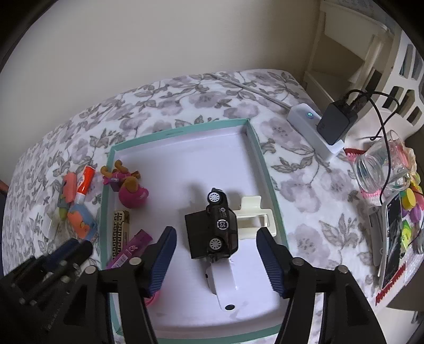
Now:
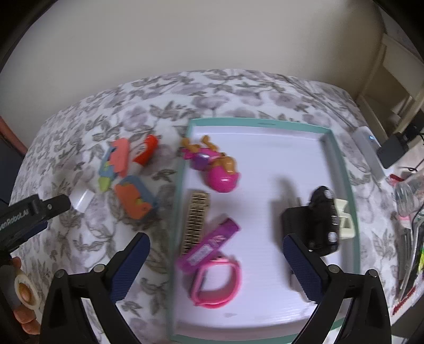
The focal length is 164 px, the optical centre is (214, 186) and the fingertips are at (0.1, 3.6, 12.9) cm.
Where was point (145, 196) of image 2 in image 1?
[86, 220]
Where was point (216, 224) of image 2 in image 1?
[133, 236]
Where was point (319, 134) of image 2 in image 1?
[237, 126]
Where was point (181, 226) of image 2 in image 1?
[109, 240]
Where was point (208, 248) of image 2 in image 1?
[125, 257]
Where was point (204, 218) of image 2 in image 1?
[122, 232]
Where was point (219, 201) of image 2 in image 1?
[136, 215]
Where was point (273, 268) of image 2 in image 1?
[188, 273]
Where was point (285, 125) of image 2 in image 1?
[194, 128]
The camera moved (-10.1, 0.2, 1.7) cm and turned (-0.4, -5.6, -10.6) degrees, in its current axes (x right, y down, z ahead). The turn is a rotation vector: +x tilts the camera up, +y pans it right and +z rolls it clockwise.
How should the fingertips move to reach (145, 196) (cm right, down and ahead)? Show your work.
Same point in image 1: (86, 220)
Lens distortion: too large to triangulate
Depth by eye ≈ 19.9 cm
Right of the camera ≈ -9.0 cm
Down from the camera ≈ 1.4 cm
From the fingertips = (right, down, depth) - fingertips = (-9.0, 1.4, 19.9) - (0.1, 3.6, 12.9) = (-9.1, -2.2, 7.0) cm
Between the fingers? no
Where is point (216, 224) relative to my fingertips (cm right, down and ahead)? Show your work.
Same point in image 1: (133, 236)
Lens distortion: too large to triangulate
Depth by eye ≈ 19.1 cm
Right of the camera ≈ 0.2 cm
Down from the camera ≈ 4.6 cm
From the fingertips = (right, down, depth) - fingertips = (0.2, 4.6, 19.1) - (0.1, 3.6, 12.9) = (0.1, 1.0, 6.2) cm
Between the fingers? no
